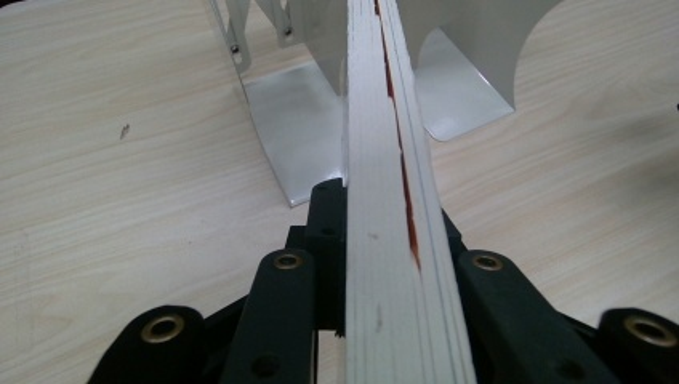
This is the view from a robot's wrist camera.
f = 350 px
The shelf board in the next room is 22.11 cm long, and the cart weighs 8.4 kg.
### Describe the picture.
A dark gripper is around a white, layered object with a reddish-brown gap, with grey sheet-like holders behind it on a pale wood-grained surface.

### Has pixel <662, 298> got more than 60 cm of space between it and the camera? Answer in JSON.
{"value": false}

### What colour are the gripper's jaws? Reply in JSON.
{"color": "black"}

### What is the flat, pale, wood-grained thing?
It is a tabletop or similar wood-look surface.

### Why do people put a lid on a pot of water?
To make it boil faster

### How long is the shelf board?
The shelf board is 22.11 cm long.

